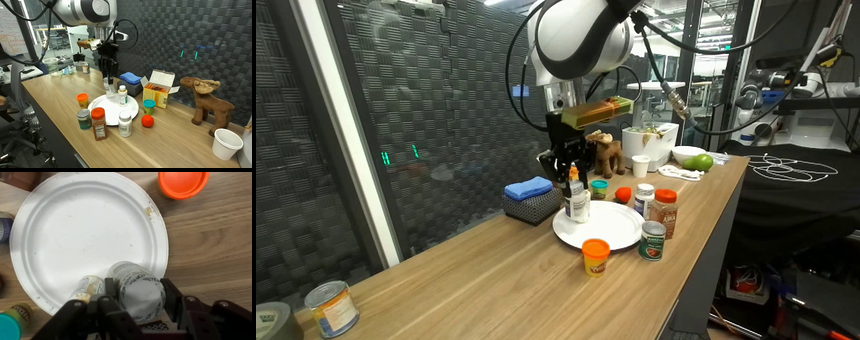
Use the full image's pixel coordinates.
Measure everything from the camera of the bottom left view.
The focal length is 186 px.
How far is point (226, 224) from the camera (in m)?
0.252
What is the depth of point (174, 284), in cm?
27.7
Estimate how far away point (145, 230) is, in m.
0.253
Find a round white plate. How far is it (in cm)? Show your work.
Position in the image: (92, 227)
Endpoints: (11, 258), (158, 209)
Span in pixels = sqrt((158 - 11)^2 + (258 - 209)^2) = 155 px
True span ≈ 21.4 cm
Distance = focal length * true span / span in pixels = 186 * 21.4 / 155 = 25.7 cm
